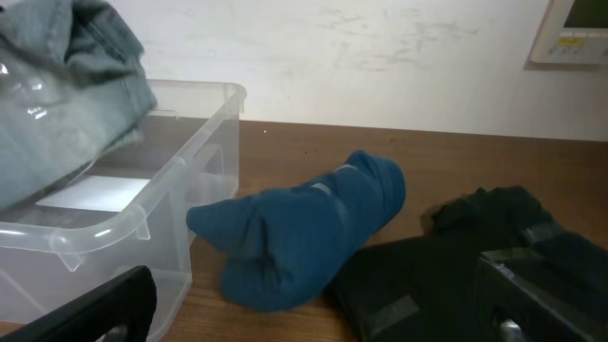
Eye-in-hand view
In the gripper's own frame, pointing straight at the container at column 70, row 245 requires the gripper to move down.
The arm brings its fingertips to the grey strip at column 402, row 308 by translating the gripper 7.0 cm to the right, 10.7 cm down and 8.4 cm forward.
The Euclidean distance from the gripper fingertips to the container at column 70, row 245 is 12.7 cm.
